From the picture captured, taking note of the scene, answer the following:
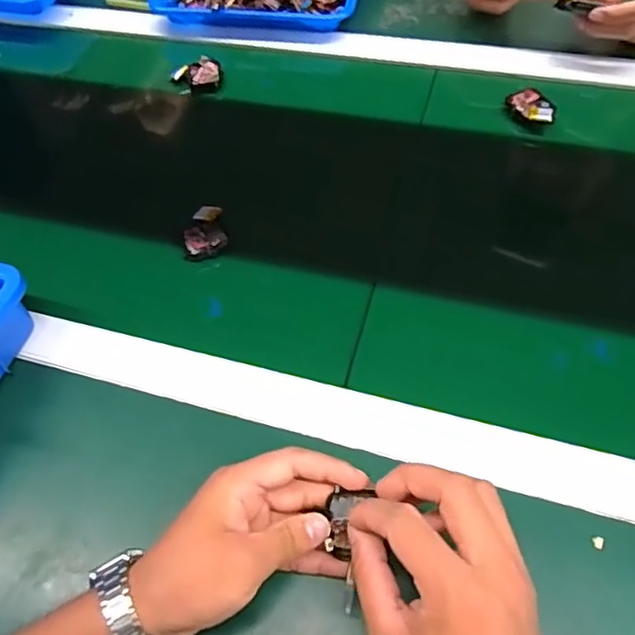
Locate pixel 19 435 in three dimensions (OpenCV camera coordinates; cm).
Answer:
(-21.9, 8.5, 41.5)

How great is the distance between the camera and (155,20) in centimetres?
68.9

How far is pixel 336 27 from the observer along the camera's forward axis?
2.145ft

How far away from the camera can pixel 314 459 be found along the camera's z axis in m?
0.335

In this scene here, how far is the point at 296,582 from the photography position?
0.359 metres

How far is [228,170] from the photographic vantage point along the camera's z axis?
3.839 feet

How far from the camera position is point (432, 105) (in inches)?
23.72

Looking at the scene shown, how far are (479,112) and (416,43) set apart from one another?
11.0 centimetres

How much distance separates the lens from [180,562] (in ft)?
0.982

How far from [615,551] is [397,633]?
166 mm

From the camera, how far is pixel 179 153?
46.14 inches

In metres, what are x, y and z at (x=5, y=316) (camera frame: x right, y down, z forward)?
(-0.226, -0.002, 0.406)

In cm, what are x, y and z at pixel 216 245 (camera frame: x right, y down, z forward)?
(-8.9, -6.2, 49.0)

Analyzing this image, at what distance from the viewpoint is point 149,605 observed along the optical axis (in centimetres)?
29.5
